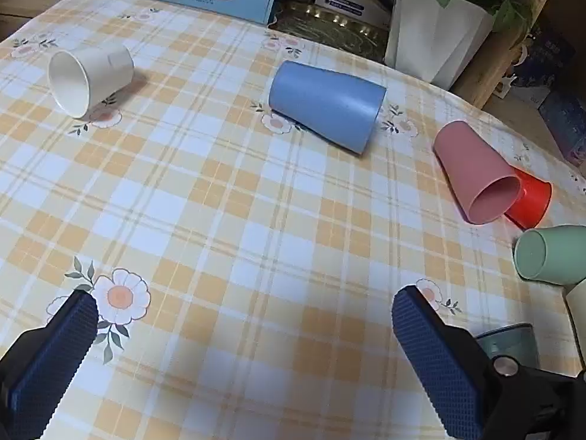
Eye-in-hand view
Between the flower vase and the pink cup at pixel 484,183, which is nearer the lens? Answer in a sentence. The pink cup at pixel 484,183 and the flower vase differ in depth, and the closer of them is the pink cup.
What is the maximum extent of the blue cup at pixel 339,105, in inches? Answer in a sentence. Taking its longest dimension, the blue cup at pixel 339,105 measures about 4.1 in.
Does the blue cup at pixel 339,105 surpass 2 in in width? yep
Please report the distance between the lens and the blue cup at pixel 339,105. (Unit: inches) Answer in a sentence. The distance between the lens and the blue cup at pixel 339,105 is 12.7 in.
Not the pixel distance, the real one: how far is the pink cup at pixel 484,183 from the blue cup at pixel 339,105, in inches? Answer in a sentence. Taking depth into account, the pink cup at pixel 484,183 and the blue cup at pixel 339,105 are 6.4 in apart.
